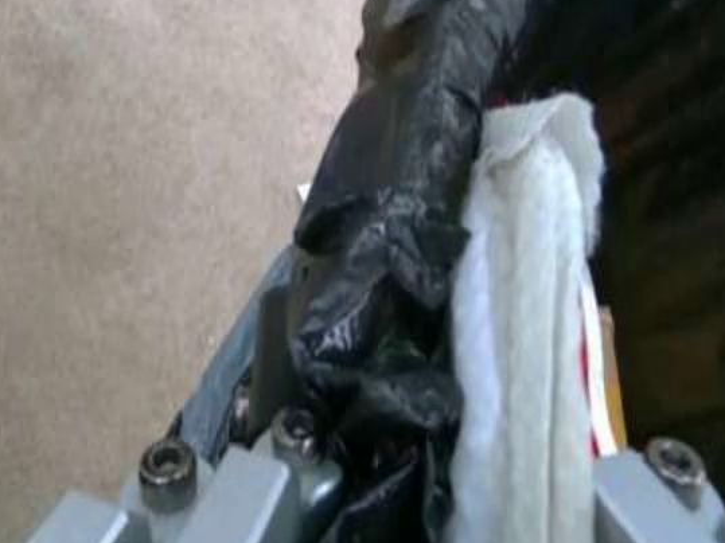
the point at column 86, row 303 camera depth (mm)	540
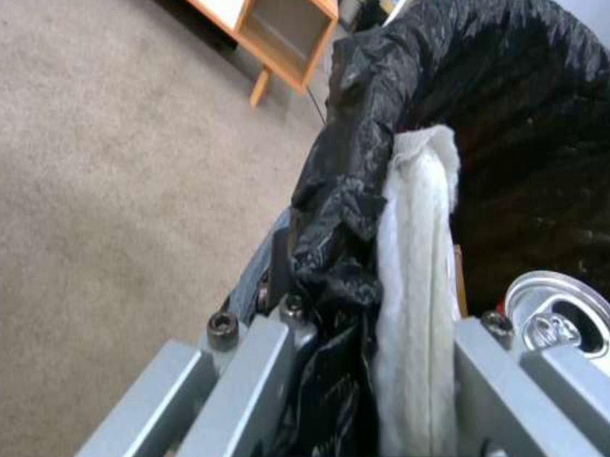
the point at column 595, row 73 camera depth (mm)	157
